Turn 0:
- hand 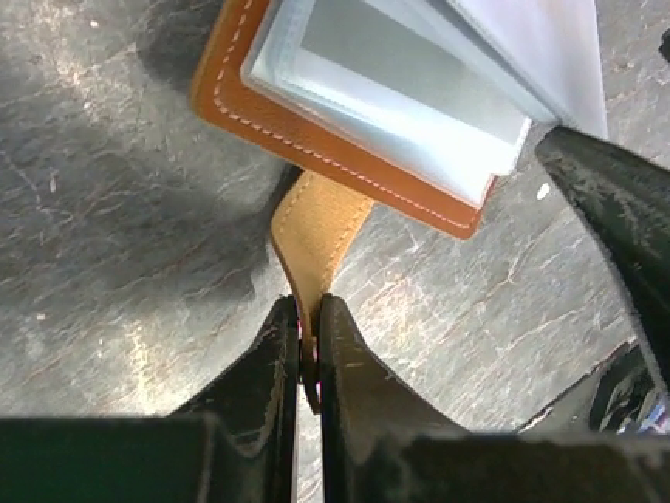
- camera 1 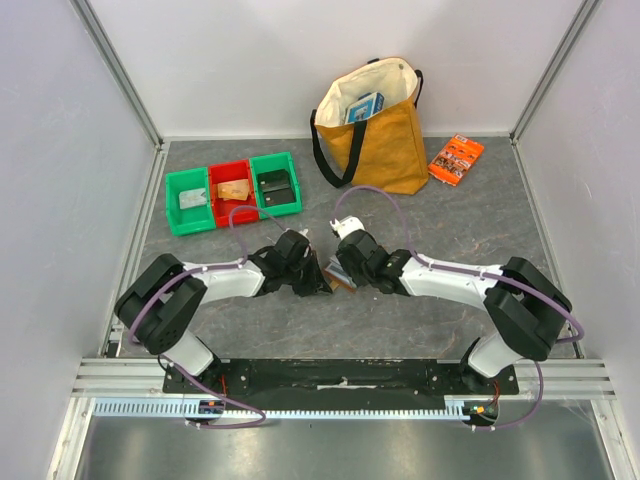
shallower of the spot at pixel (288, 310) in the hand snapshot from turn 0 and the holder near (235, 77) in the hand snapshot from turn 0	the holder near (235, 77) in the hand snapshot from turn 0
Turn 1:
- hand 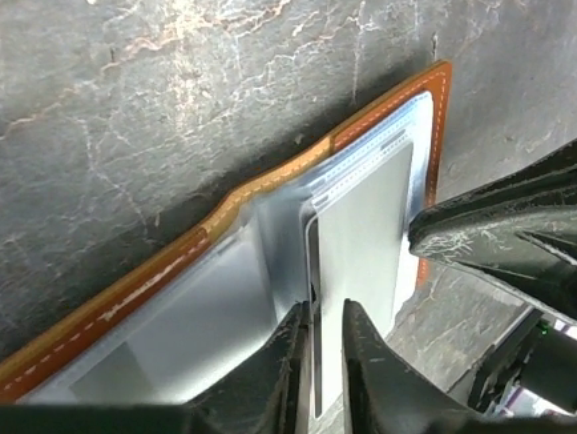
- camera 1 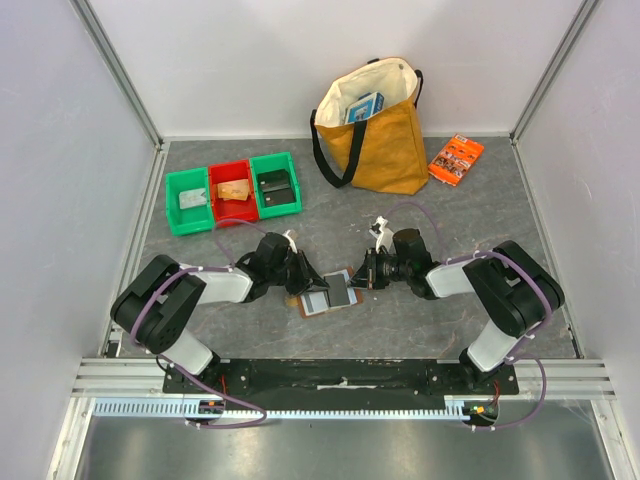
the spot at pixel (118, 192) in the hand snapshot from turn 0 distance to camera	11.5 cm
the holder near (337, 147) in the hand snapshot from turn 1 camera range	14.0 cm
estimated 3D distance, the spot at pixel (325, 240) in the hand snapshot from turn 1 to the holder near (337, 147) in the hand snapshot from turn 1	2.5 cm
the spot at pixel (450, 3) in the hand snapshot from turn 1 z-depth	16.7 cm
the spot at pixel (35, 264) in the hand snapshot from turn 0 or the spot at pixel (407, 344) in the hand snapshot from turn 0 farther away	the spot at pixel (407, 344) in the hand snapshot from turn 0
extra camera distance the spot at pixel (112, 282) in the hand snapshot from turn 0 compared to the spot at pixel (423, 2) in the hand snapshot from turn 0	2.5 cm
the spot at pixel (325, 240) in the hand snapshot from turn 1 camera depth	14.2 cm
